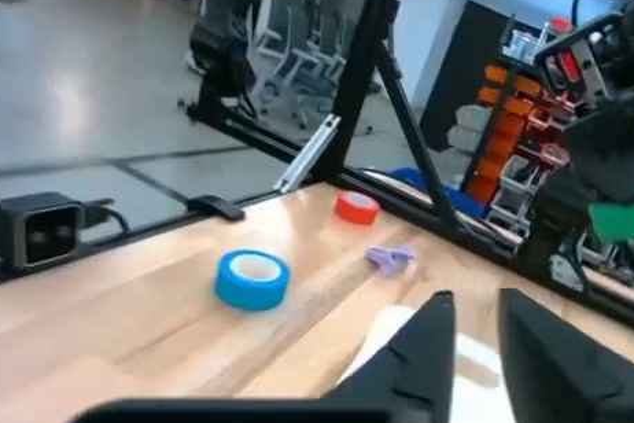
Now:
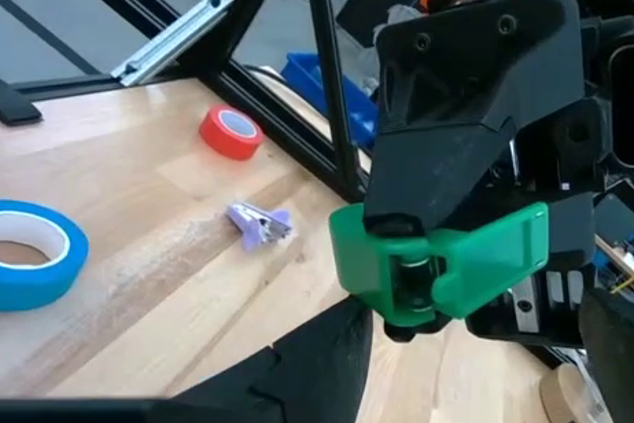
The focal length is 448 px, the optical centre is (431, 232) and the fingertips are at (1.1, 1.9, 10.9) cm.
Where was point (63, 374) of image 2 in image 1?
[294, 339]
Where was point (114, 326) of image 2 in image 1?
[315, 316]
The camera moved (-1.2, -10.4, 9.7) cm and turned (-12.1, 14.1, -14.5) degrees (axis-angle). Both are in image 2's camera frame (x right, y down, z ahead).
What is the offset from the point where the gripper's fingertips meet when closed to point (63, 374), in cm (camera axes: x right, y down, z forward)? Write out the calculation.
In image 1: (294, 339)
Lens distortion: small
With the camera's turn undone = (294, 339) rotated by (12.1, -14.1, 14.5) degrees = (153, 194)
Shift in y = 194 - 374 = -180 px
Pixels from centre = 194 - 232 = -38 px
Depth = (focal length * move down - pixels from centre * move ahead) / shift = (448 * (-10.4) - (-38) * 9.7) / (-180) = (-4659.2 - (-368.6)) / (-180) = -4290.6 / (-180) = 23.8 cm
Right of the camera ≈ -19.8 cm
Down from the camera ≈ 7.6 cm
Offset = (right, down, depth) - fingertips = (-19.8, 7.6, 23.8) - (1.1, 1.9, 10.9) = (-20.9, 5.7, 12.9) cm
Would the fingertips close on that exact spot? no
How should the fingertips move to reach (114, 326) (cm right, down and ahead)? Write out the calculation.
In image 1: (315, 316)
Lens distortion: small
With the camera's turn undone = (315, 316) rotated by (12.1, -14.1, 14.5) degrees = (182, 175)
Shift in y = 175 - 326 = -151 px
Pixels from centre = 175 - 232 = -57 px
Depth = (focal length * move down - pixels from centre * move ahead) / shift = (448 * (-10.4) - (-57) * 9.7) / (-151) = (-4659.2 - (-552.9)) / (-151) = -4106.3 / (-151) = 27.2 cm
Right of the camera ≈ -19.5 cm
Down from the camera ≈ 5.7 cm
Offset = (right, down, depth) - fingertips = (-19.5, 5.7, 27.2) - (1.1, 1.9, 10.9) = (-20.6, 3.8, 16.3) cm
Would the fingertips close on that exact spot? no
